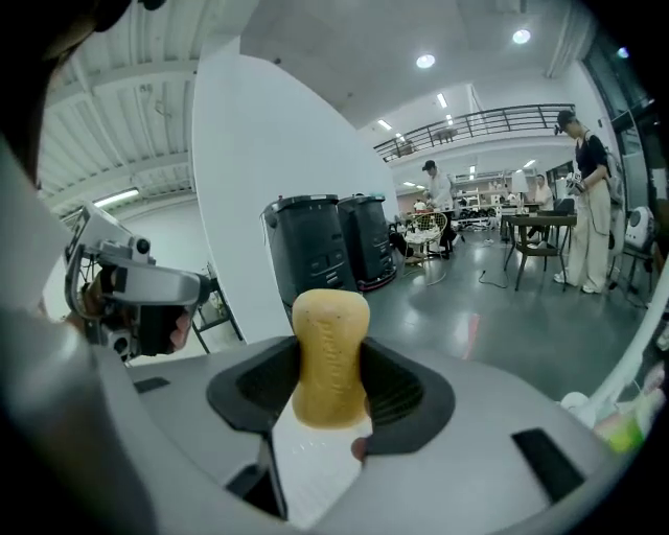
larger camera distance the spot at pixel (372,142) or the soap at (331,356): The spot at pixel (372,142)
depth at the spot at pixel (369,125): 4.87 m
estimated 3D distance, the spot at pixel (369,125) to the spot at pixel (389,204): 4.28 m
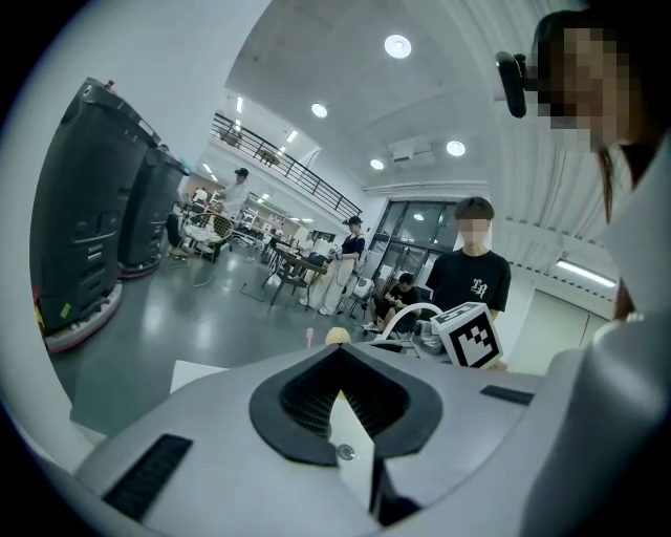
larger camera distance the spot at pixel (201,229) or the spot at pixel (389,209): The spot at pixel (389,209)
depth at the spot at pixel (382,325): 2.15 m
estimated 3D distance, the spot at pixel (405,278) to the spot at pixel (201,229): 2.60 m
